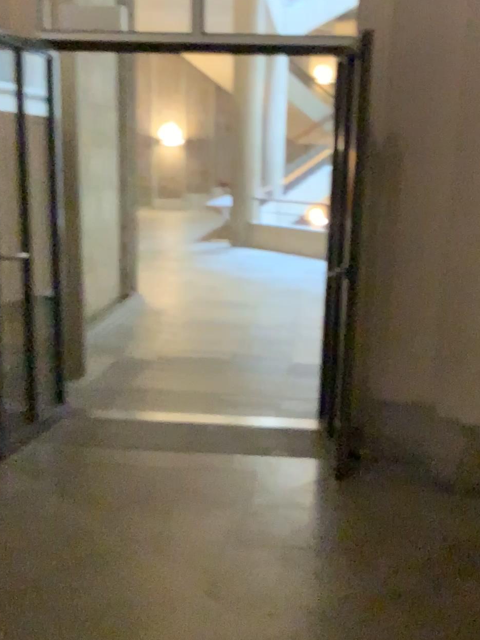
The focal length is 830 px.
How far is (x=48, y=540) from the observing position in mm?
3357

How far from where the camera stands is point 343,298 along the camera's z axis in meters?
4.19

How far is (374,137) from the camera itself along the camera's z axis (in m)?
4.08

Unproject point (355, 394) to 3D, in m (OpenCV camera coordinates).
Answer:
(0.62, 0.40, 4.40)

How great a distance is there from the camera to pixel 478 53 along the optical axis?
12.2 ft

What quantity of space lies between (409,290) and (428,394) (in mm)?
525

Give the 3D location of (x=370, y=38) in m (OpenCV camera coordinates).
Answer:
(0.64, -1.37, 4.02)

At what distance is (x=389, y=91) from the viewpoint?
4003 mm

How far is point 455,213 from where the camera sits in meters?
3.85

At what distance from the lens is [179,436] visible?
4.59 meters

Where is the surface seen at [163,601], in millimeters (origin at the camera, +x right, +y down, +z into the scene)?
(-267, 987, 2888)

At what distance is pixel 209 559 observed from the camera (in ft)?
10.5

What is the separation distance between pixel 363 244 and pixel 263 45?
1304mm

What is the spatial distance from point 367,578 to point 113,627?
0.96 m

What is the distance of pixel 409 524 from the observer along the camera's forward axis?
11.6 feet
